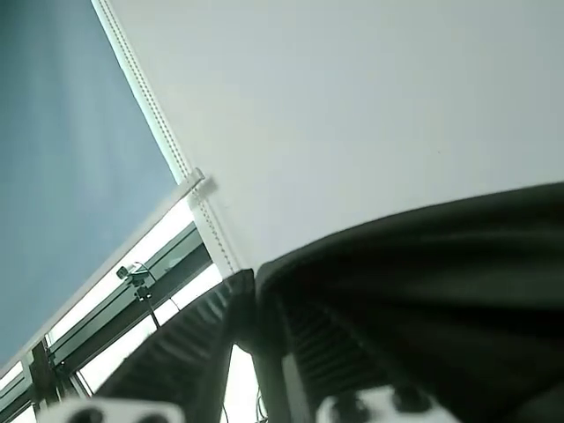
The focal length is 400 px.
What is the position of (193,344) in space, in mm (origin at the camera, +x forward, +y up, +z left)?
(96, -33, 19)

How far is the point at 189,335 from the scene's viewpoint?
9.9 cm

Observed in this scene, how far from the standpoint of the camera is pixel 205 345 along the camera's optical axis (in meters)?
0.097

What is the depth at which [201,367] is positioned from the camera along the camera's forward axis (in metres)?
0.090

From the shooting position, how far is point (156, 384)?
0.085 metres

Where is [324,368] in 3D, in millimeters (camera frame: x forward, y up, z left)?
(88, -35, -11)

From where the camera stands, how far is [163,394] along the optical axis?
0.083 meters

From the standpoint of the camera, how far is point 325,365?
89 mm

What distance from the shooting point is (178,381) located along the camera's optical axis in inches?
3.38

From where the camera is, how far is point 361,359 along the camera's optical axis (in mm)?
90
